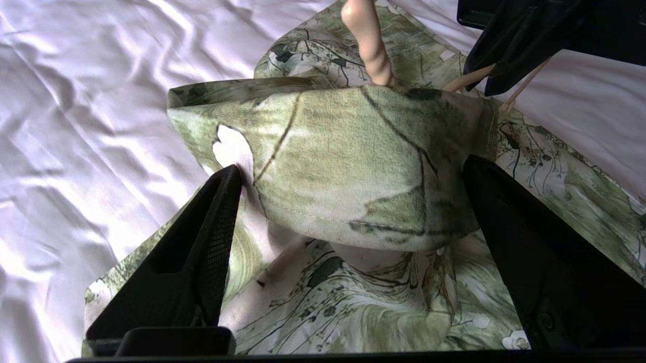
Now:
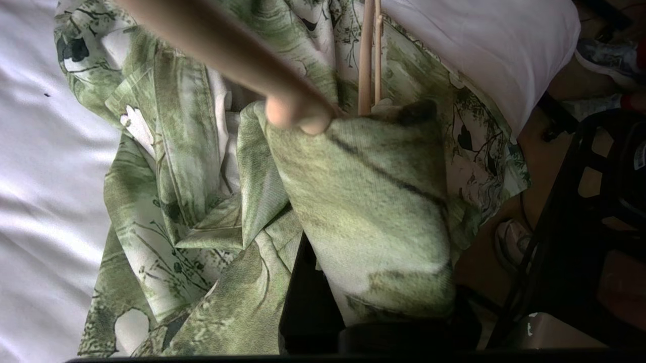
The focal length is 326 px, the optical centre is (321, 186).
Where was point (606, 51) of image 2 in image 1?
out of view
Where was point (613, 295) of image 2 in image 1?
out of view
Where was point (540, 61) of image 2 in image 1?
out of view
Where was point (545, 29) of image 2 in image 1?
out of view
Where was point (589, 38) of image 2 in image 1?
out of view
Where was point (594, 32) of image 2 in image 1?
out of view
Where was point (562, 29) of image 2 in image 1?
out of view
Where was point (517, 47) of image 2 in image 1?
out of view
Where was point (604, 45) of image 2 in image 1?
out of view
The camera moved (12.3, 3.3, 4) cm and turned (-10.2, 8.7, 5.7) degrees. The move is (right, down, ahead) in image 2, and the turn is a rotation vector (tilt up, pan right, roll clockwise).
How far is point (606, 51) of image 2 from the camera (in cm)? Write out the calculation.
Same point in image 1: out of view, so can't triangulate
Depth by eye ≈ 113.0 cm
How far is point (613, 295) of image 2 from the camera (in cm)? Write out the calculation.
Same point in image 1: out of view, so can't triangulate
Depth by eye ≈ 25.9 cm
